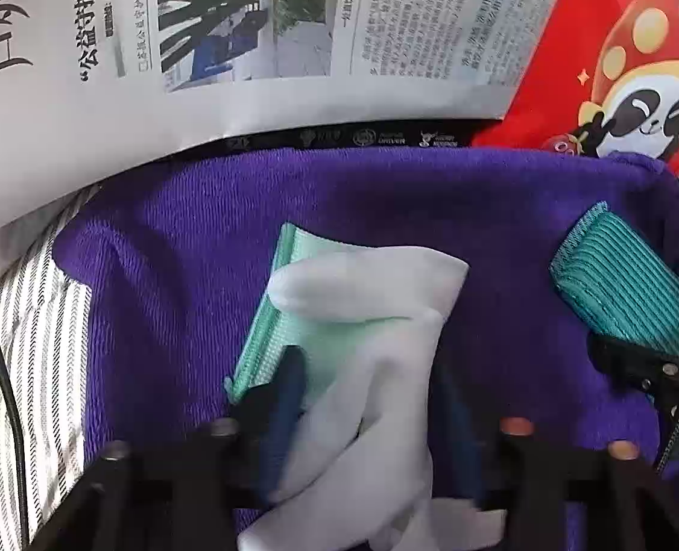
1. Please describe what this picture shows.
A robot gripper is positioned over a purple fabric surface holding a white cloth, a pale mint item and a teal ribbed item, with a newspaper and red packaging bearing a cartoon panda along the top.
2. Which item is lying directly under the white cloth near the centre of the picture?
A pale mint item with a green edge is lying under the white cloth.
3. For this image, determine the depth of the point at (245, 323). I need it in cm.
About 13 centimetres
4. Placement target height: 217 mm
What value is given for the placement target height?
The placement target height is given as 217 mm.
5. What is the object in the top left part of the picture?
It is a newspaper printed with Chinese text.
